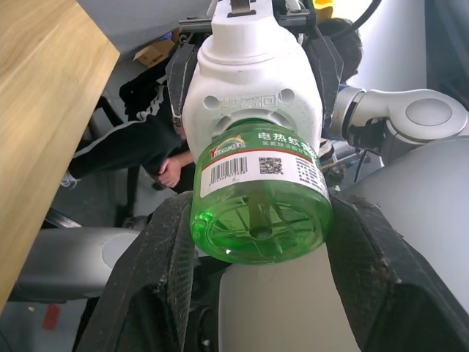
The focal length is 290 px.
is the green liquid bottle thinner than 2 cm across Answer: No.
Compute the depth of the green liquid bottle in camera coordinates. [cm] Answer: The camera sees the green liquid bottle at a depth of 8 cm.
